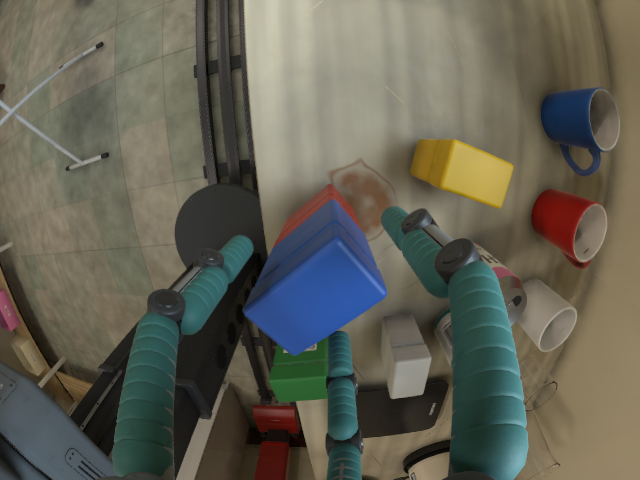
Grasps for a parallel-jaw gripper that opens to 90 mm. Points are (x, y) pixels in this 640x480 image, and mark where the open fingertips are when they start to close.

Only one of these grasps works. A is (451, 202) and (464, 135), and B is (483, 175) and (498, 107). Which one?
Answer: A

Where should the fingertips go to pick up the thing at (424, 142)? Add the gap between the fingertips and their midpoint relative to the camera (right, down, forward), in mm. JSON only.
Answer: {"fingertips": [[454, 203], [473, 139]], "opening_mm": 68, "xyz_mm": [141, -67, 243]}

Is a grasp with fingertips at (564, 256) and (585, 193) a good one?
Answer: Yes

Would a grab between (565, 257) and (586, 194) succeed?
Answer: Yes

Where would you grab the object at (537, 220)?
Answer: [[564, 256], [586, 194]]

